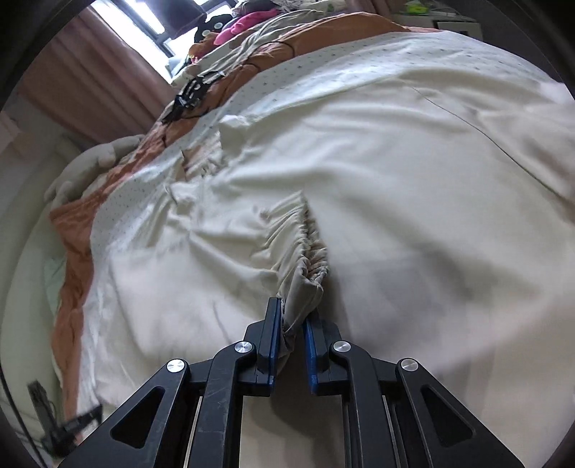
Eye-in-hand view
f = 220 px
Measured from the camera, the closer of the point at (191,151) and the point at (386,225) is the point at (386,225).
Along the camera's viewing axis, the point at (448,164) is 5.1 inches out.
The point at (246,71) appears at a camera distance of 14.3 inches.
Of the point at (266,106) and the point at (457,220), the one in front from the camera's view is the point at (457,220).
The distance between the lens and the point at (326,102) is 10.0 inches.
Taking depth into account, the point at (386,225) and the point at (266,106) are 12.6 inches apart.
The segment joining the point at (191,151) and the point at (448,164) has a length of 16.6 inches.
